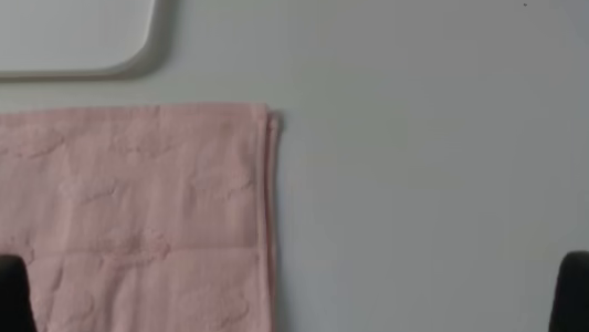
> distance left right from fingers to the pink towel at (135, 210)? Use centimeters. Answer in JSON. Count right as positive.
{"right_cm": -7.5}
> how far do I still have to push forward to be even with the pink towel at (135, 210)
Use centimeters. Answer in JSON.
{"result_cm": 25.2}
